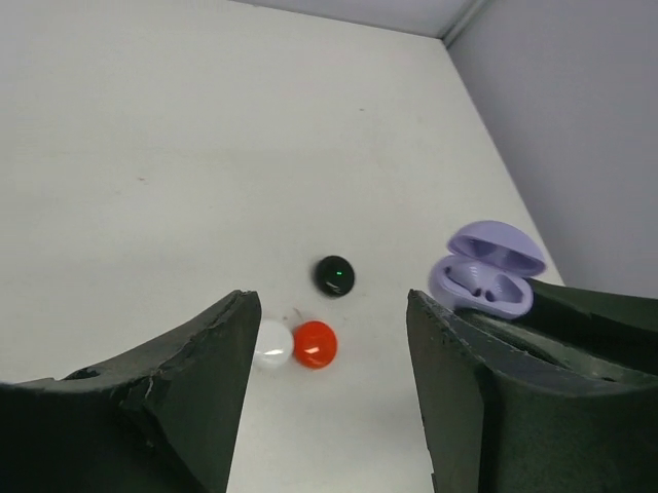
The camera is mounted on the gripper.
Of the spot at pixel [290, 465] and the spot at pixel [150, 471], the more remote from the camera is the spot at pixel [290, 465].
Between the spot at pixel [290, 465] and the spot at pixel [618, 154], the distance is 0.65 metres.
The distance between the camera and the spot at pixel [495, 416] comes out to 0.07 metres.
The camera sees the spot at pixel [166, 177] at a depth of 0.43 metres.
Seen from the camera, the spot at pixel [618, 154] lies at a depth of 0.62 metres.
By my estimate, the spot at pixel [333, 402] is 0.42 metres from the camera.
The camera is separated from the spot at pixel [490, 230] by 0.19 metres.
